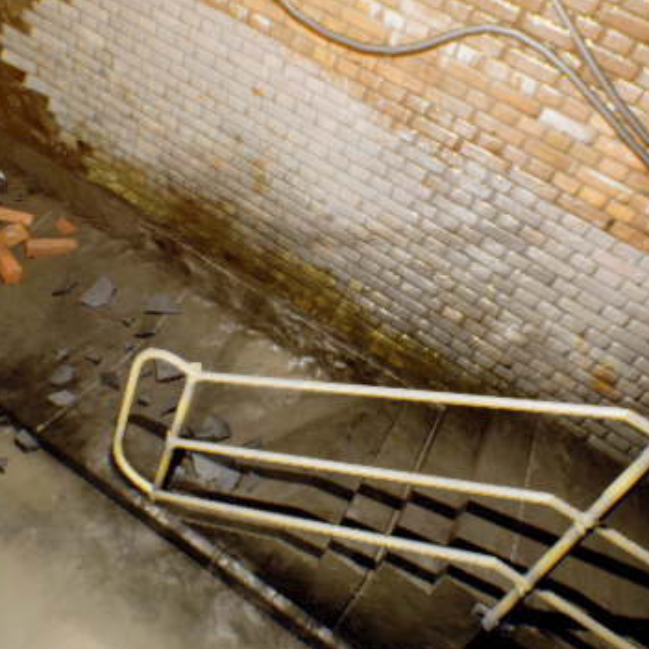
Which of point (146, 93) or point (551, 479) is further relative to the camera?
point (146, 93)

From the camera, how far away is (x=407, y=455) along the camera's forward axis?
372 centimetres

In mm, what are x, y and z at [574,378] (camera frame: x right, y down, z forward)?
(1537, 307, 3626)

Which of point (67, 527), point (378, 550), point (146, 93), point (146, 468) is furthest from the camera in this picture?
point (146, 93)

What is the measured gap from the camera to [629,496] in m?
3.60

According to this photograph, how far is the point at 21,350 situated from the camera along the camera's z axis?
3.99m

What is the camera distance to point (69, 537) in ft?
11.3

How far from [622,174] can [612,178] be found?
0.05 meters

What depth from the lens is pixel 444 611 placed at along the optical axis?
296 centimetres

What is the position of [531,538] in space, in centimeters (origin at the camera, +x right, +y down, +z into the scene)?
(106, 105, 314)

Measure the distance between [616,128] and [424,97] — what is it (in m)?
1.03

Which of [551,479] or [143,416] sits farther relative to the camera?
[143,416]

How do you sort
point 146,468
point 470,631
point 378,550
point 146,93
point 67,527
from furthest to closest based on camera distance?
point 146,93
point 146,468
point 67,527
point 378,550
point 470,631

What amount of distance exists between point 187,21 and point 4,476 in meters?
2.86

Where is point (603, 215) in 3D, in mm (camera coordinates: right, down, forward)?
(1510, -594, 3042)

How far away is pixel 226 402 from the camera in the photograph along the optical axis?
410 centimetres

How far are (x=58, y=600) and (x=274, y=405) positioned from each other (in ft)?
5.04

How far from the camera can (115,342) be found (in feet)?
13.8

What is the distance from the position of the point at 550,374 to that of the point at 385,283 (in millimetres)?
1171

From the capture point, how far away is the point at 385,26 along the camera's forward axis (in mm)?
3017

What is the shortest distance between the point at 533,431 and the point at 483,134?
186 cm

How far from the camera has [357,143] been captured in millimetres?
3469

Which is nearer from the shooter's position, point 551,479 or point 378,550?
point 378,550
